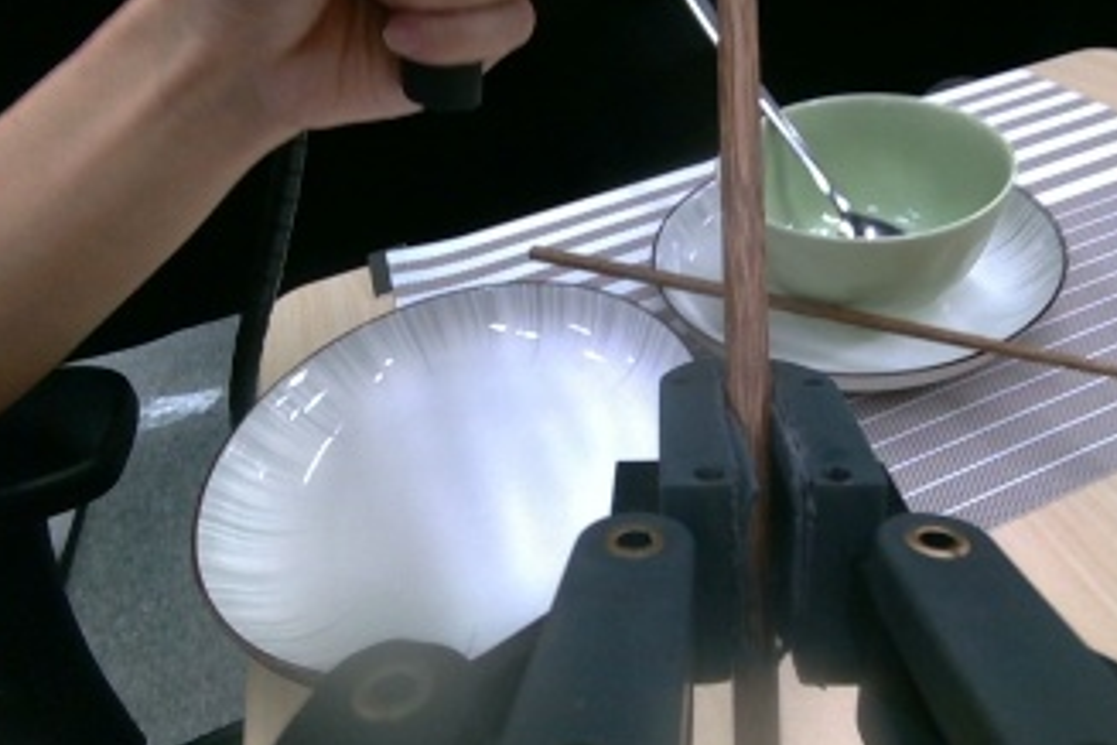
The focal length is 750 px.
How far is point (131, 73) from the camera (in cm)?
21.8
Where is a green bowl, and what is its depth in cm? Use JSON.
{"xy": [913, 158], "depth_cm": 34.5}
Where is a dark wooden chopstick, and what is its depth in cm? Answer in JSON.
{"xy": [838, 316], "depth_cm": 29.2}
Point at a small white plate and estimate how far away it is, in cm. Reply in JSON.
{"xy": [408, 490], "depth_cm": 28.5}
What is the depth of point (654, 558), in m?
0.07
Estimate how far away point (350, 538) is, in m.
0.27
